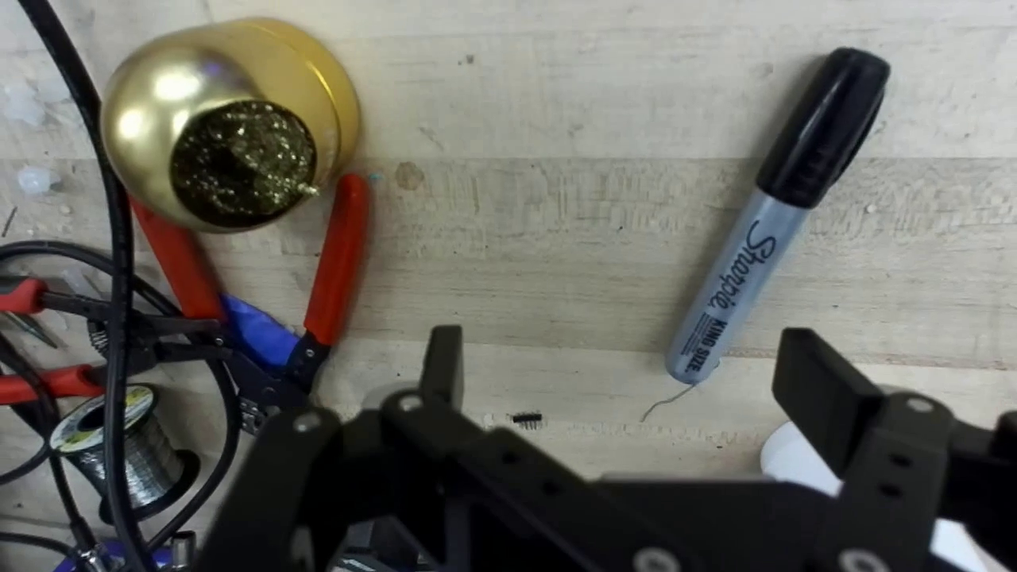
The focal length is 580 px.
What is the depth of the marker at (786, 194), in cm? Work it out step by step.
True size ≈ 14.1 cm
Edges: (674, 379), (872, 54)
Size in the image = √((872 − 674)² + (379 − 54)²) = 381 px
Distance from the camera = focal length × true size ÷ size in the image = 580 × 14.1 ÷ 381 = 21.5 cm
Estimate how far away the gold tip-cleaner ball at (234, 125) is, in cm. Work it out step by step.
True size ≈ 8.3 cm
Edges: (106, 151), (356, 101)
Size in the image = √((356 − 106)² + (151 − 101)²) = 255 px
Distance from the camera = focal length × true size ÷ size in the image = 580 × 8.3 ÷ 255 = 18.9 cm
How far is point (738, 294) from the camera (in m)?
0.226
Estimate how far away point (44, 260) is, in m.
0.293
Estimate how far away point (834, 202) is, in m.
0.220
